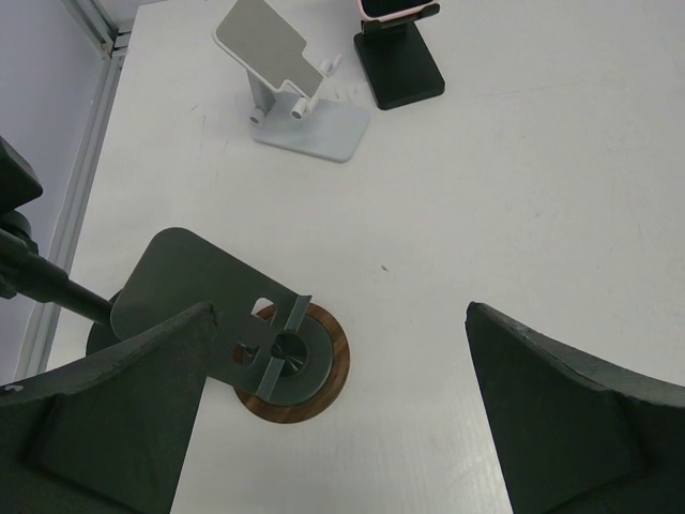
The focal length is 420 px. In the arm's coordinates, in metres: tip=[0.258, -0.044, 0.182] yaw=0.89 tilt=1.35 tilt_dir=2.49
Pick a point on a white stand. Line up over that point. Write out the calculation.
White stand: pixel (319, 122)
Spot straight below the gripper: (380, 393)
Gap right in the image ≈ -0.050 m
Gap up in the image ≈ 0.264 m
Image right, in the arm's axes = (cos(yaw), sin(yaw)) = (cos(0.89), sin(0.89)) = (0.629, 0.777)
Image up, in the arm's axes = (-sin(yaw), cos(yaw)) = (-0.777, 0.629)
Move = gap right × image right + gap up × image up = -0.050 × (0.629, 0.777) + 0.264 × (-0.777, 0.629) = (-0.237, 0.127) m
Goal = tip + move = (0.258, -0.044) + (-0.237, 0.127) = (0.021, 0.083) m
Length of the move = √((-0.237)² + 0.127²) = 0.269 m
Lined up to begin with (within 0.02 m)? 0.269 ≥ 0.02, so no
